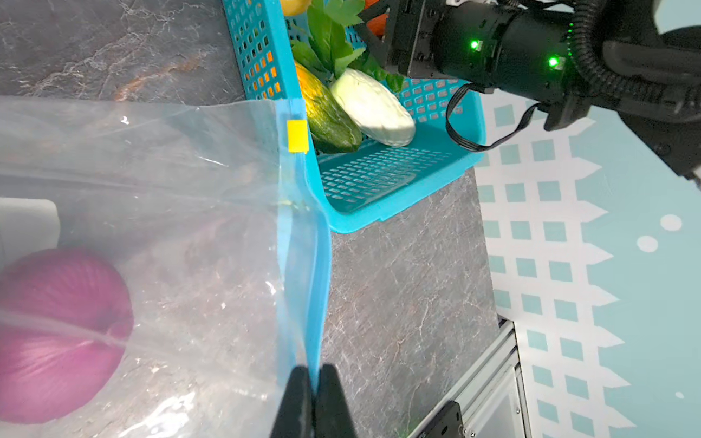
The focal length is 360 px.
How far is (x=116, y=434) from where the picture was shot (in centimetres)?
24.7

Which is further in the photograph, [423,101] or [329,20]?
[423,101]

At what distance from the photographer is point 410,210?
1.624 feet

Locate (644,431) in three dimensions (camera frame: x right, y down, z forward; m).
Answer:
(0.421, 0.284, 0.616)

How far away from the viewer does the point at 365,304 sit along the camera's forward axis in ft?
1.418

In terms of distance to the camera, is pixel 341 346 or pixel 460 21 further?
pixel 341 346

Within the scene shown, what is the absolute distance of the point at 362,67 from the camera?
1.300ft

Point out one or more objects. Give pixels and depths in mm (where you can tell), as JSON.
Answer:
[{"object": "white radish", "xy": [374, 108], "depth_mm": 379}, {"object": "clear zip-top bag", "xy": [120, 204]}, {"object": "purple onion", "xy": [41, 334]}, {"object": "yellow slider", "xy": [298, 135]}]

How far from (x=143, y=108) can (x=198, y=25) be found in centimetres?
8.8

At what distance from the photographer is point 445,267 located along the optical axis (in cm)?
55.4

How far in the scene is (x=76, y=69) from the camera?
22.0cm

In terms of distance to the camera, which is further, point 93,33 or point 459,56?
point 459,56

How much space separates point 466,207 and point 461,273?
9.8 cm

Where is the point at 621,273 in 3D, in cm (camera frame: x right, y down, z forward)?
(37.9, 6.7, 57.5)

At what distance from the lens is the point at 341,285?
40.4 centimetres

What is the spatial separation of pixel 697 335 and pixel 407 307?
379 mm

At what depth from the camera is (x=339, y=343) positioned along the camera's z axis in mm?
401
